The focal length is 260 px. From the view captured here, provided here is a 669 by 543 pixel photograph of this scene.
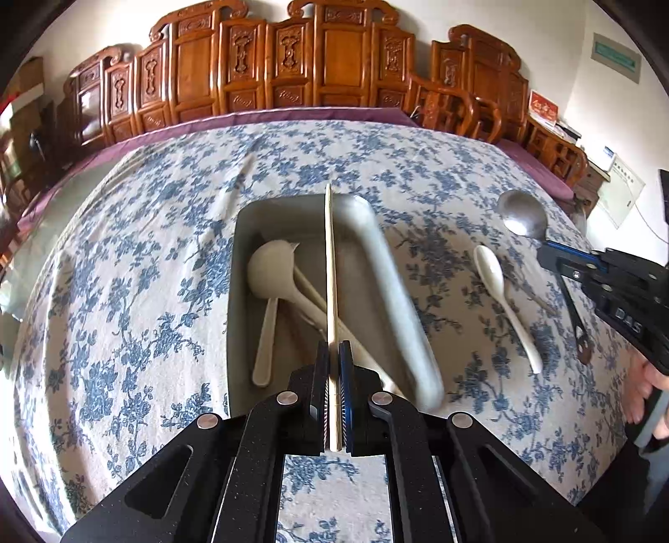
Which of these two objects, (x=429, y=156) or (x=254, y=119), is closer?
(x=429, y=156)

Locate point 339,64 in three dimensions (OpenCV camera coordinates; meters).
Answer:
(0.023, -1.003, 0.856)

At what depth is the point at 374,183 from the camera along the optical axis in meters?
0.35

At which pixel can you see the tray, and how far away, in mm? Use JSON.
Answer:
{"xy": [393, 292], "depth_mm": 196}

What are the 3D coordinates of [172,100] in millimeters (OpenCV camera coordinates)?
(-783, -890, 813)

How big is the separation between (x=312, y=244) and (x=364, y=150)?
0.27 metres

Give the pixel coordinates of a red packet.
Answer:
(542, 112)

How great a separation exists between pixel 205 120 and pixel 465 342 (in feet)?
4.05

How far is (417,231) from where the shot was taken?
29.6 centimetres

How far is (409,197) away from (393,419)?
1.090ft

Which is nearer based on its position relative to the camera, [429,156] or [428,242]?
[428,242]

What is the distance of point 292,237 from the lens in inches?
10.30

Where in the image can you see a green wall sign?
(618, 57)

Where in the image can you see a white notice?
(626, 189)

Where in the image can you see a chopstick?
(330, 267)

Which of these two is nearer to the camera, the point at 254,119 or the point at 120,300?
the point at 120,300

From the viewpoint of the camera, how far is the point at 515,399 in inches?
6.88

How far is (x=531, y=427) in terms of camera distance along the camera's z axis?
156mm

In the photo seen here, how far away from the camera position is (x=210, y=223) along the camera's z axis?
27.9cm

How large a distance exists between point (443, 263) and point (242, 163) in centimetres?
34.1

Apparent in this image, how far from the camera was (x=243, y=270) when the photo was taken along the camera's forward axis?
8.07 inches

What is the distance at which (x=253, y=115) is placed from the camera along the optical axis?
873 mm
